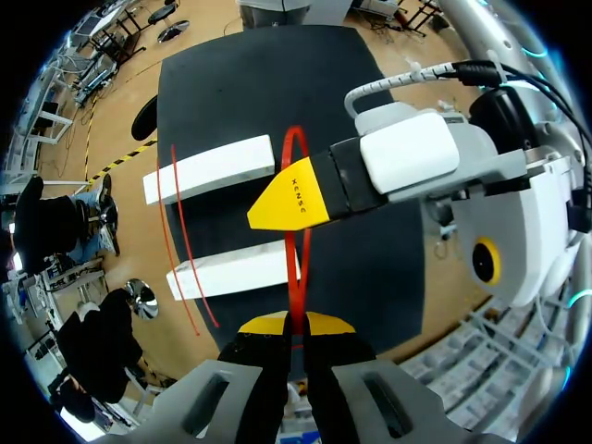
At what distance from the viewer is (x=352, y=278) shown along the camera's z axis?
50.2cm

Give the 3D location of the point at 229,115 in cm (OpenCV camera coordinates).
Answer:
(-17.8, -28.6, 41.1)

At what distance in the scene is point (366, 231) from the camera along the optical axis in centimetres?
49.1

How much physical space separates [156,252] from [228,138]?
121.3 centimetres

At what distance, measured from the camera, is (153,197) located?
1.020ft

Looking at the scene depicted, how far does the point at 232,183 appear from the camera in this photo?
41.7 cm

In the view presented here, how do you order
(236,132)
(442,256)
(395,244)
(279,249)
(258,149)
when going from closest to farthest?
(258,149), (279,249), (236,132), (395,244), (442,256)

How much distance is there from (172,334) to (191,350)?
217 millimetres

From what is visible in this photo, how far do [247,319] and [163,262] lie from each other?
1101 mm

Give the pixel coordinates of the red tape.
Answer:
[293, 283]

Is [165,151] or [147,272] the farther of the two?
[147,272]

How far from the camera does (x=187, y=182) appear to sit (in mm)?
319

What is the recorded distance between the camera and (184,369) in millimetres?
1277

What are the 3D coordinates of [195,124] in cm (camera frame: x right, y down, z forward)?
(-27.0, -27.0, 40.2)

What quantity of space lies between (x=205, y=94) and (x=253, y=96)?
0.456ft

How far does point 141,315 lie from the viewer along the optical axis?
1185 millimetres

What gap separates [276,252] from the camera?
358 millimetres

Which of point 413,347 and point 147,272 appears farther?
point 413,347
